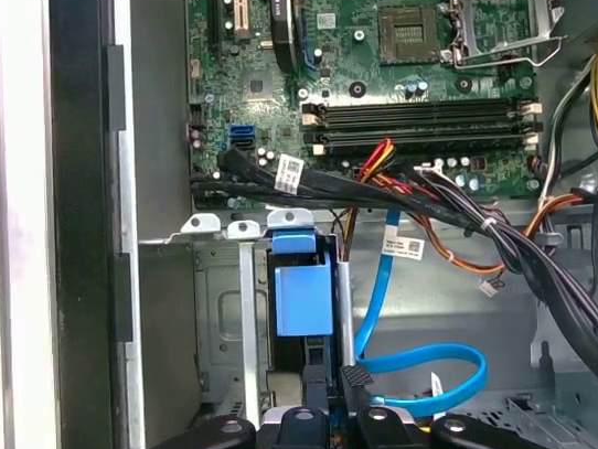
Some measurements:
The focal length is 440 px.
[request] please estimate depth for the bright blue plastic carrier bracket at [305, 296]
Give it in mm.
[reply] 166 mm
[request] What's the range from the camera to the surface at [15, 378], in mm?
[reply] 334 mm
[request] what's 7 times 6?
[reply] 42
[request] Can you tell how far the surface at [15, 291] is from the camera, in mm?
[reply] 335 mm
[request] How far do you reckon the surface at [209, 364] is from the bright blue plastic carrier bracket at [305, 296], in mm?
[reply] 184 mm
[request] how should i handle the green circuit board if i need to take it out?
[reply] by its edges, with static protection
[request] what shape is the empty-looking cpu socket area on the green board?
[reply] roughly square
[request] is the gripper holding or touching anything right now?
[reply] its fingers are at the black part below the blue plastic piece, but it's hard to tell if they're gripping it.
